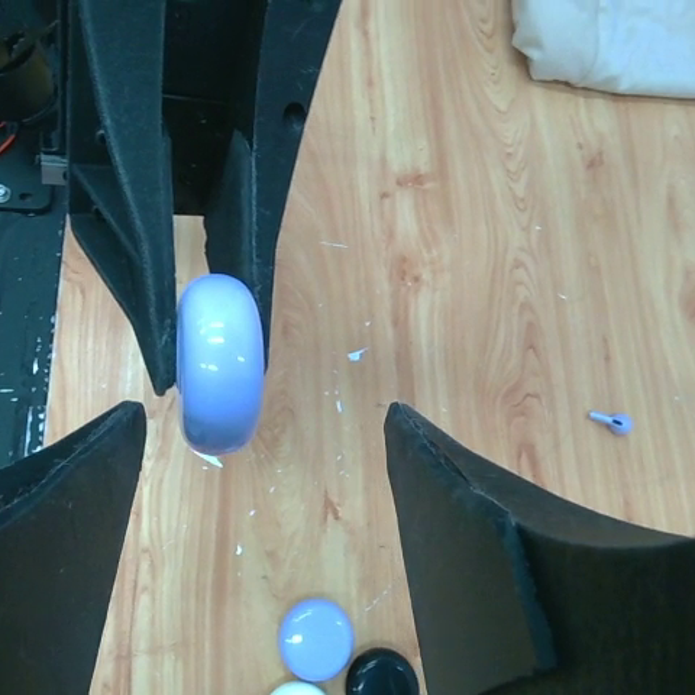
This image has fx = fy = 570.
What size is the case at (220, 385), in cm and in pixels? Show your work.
True size ≈ 4.8 cm
Opposite edges: (220, 274), (220, 455)
Size in pixels = 455 − 274 = 181 px
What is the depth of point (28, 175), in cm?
43.2
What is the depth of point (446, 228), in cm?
48.0
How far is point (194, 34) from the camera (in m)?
0.162
